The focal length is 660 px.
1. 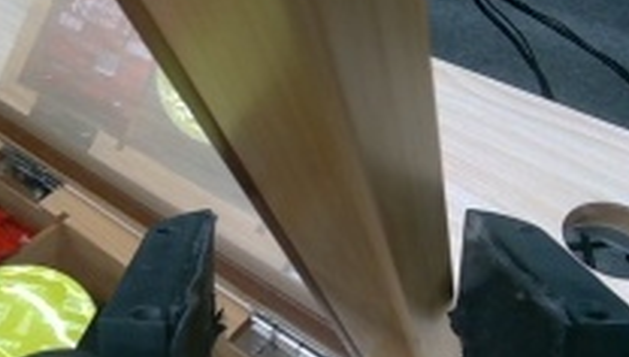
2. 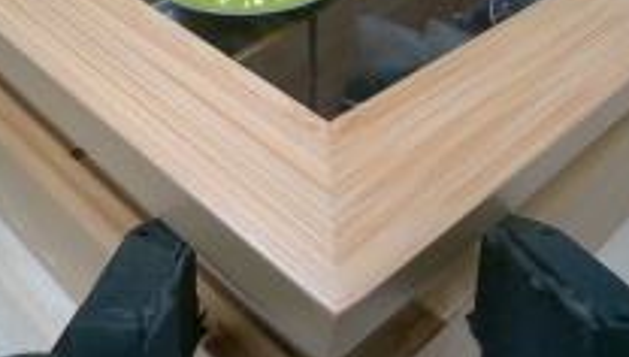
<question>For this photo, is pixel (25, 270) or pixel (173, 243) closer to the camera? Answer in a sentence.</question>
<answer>Between pixel (25, 270) and pixel (173, 243), the one closer to the camera is pixel (173, 243).</answer>
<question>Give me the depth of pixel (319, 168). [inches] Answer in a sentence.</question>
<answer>The scene depth at pixel (319, 168) is 3.4 in.</answer>
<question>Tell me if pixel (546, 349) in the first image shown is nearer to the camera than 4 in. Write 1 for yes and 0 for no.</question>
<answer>1</answer>
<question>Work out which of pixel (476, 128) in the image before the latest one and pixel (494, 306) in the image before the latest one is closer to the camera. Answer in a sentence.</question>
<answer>Pixel (476, 128) in the image before the latest one and pixel (494, 306) in the image before the latest one differ in depth, and the closer of them is pixel (494, 306) in the image before the latest one.</answer>
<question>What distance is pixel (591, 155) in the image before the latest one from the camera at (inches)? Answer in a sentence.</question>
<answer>Along the camera's viewing axis, pixel (591, 155) in the image before the latest one is 14.6 in out.</answer>
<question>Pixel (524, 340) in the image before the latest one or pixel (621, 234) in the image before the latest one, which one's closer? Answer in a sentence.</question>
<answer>Of pixel (524, 340) in the image before the latest one and pixel (621, 234) in the image before the latest one, the one nearer the lens is pixel (524, 340) in the image before the latest one.</answer>
